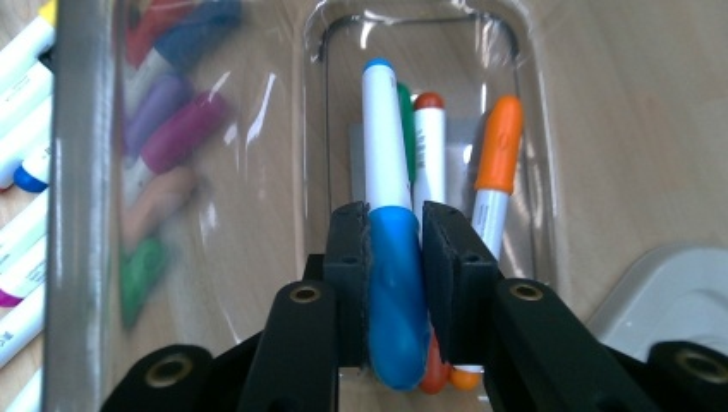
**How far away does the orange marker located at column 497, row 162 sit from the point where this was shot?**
The depth is 16.8 cm.

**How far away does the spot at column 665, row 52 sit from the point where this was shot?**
The depth is 19.8 cm.

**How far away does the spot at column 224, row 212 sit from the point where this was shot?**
The depth is 18.4 cm.

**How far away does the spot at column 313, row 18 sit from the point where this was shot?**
The depth is 19.5 cm.

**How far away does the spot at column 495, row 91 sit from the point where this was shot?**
The depth is 19.3 cm.

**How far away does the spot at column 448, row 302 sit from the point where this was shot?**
The depth is 7.8 cm.

